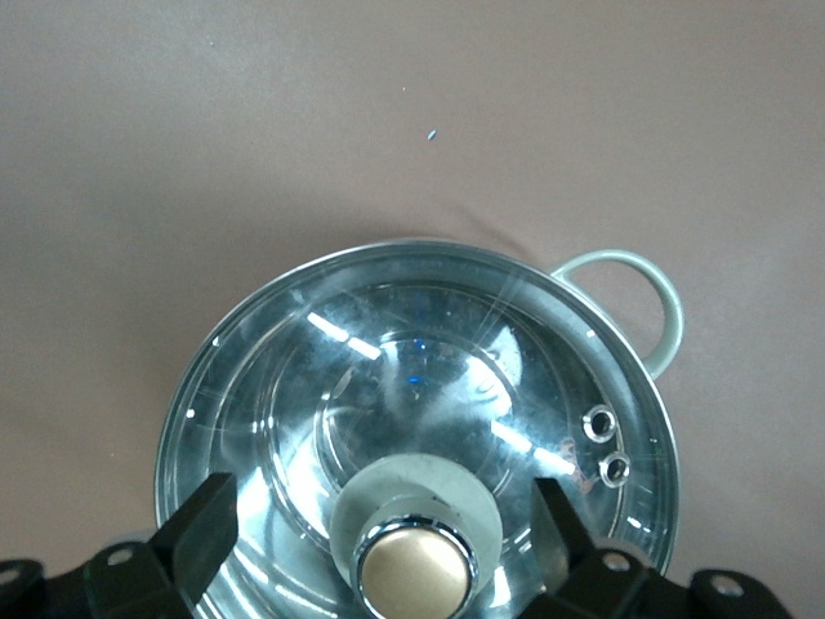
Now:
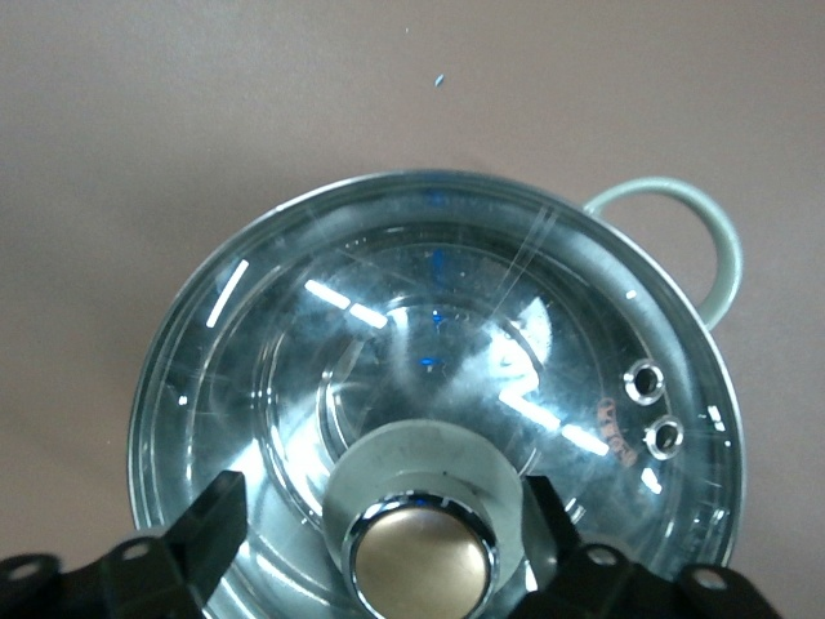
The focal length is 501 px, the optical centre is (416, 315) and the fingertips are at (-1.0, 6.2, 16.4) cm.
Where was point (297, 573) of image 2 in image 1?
[304, 587]
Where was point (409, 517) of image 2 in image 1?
[406, 536]
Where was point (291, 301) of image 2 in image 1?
[296, 331]
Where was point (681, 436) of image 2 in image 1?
[628, 469]
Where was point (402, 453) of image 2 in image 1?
[400, 481]
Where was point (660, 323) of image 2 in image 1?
[615, 371]
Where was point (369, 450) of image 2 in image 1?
[371, 478]
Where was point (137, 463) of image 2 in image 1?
[162, 482]
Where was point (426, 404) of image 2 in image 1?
[413, 428]
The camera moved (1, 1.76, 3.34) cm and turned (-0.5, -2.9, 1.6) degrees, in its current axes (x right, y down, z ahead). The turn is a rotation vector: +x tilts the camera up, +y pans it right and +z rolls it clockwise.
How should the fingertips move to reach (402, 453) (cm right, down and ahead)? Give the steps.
Match in image 1: (400, 481)
Lens distortion: small
Corrected for the turn = (400, 481) rotated by (0.5, 2.9, -1.6) degrees = (430, 476)
Shift in x = 430 - 402 = 28 px
Pixels from centre = 430 - 416 = 14 px
Depth = (focal length × move right - pixels from centre × move ahead) / shift = (501 × 1 - 14 × 3.34) / 28 = (501 - 46.76) / 28 = 454.24 / 28 = 16.2 cm
Right of the camera = (x - centre x) × depth / focal length = (402 - 416) × 16.2 / 501 = -0.5 cm
Down from the camera = (y - centre y) × depth / focal length = (453 - 315) × 16.2 / 501 = 4.5 cm
Offset = (right, down, depth) - fingertips = (-0.5, 4.5, 16.2) - (-1.0, 6.2, 16.4) = (0.5, -1.7, -0.2) cm
Between the fingers? maybe
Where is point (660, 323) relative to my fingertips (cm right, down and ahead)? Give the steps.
Match in image 1: (615, 371)
Lens distortion: small
Corrected for the turn = (615, 371) rotated by (0.5, 2.9, -1.6) degrees = (646, 362)
Shift in y = 362 - 323 = 39 px
Pixels from centre = 362 - 315 = 47 px
Depth = (focal length × move down - pixels from centre × move ahead) / shift = (501 × 1.76 - 47 × 3.34) / 39 = (881.76 - 156.98) / 39 = 724.78 / 39 = 18.6 cm
Right of the camera = (x - centre x) × depth / focal length = (660 - 416) × 18.6 / 501 = 9.1 cm
Down from the camera = (y - centre y) × depth / focal length = (323 - 315) × 18.6 / 501 = 0.3 cm
Offset = (right, down, depth) - fingertips = (9.1, 0.3, 18.6) - (-1.0, 6.2, 16.4) = (10.1, -5.9, 2.2) cm
Between the fingers? no
